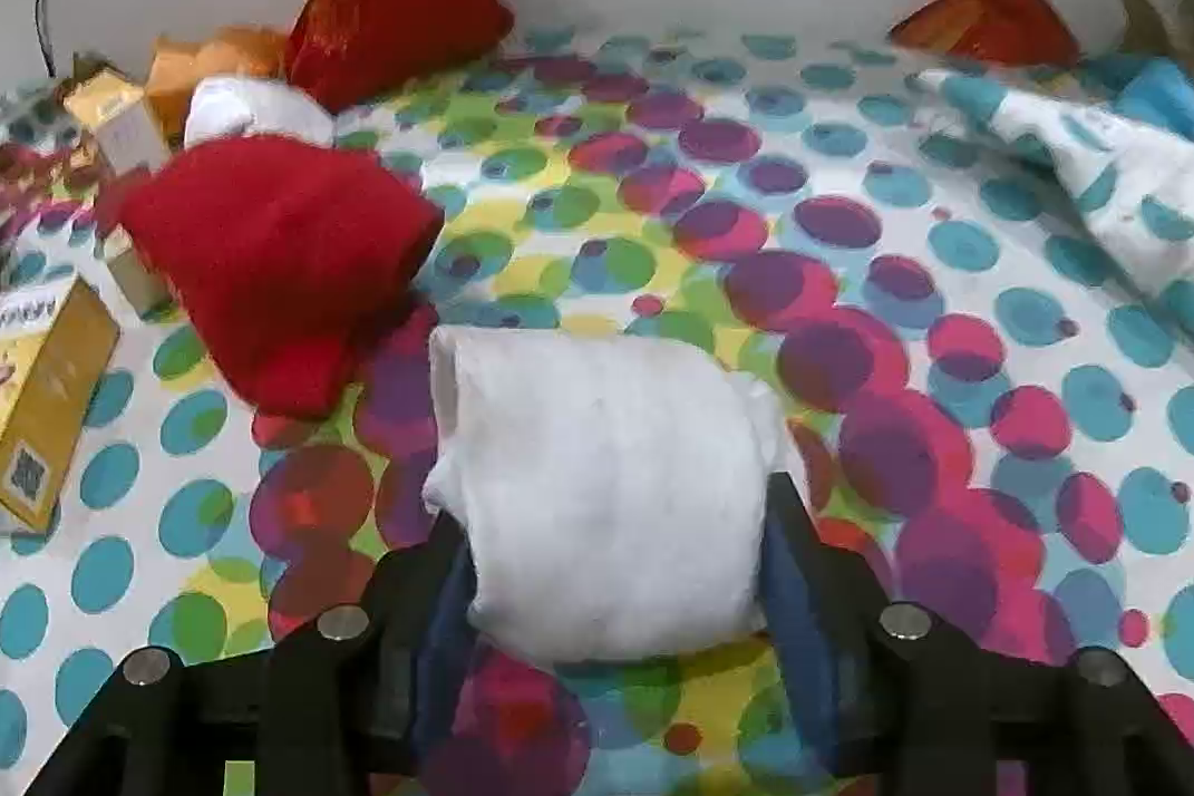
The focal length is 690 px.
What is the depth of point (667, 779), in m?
0.103
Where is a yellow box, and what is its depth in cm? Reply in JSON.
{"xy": [39, 352], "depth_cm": 15.3}
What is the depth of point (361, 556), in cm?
14.0
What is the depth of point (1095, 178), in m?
0.166
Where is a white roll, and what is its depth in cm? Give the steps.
Location: (602, 468)
Opposite edges: (424, 492), (763, 505)
Apparent size = √((763 - 424)² + (505 - 492)²) = 339 px
Physical size ≈ 5.4 cm
Depth = focal length × physical size / apparent size = 690 × 5.4 / 339 = 11.0 cm
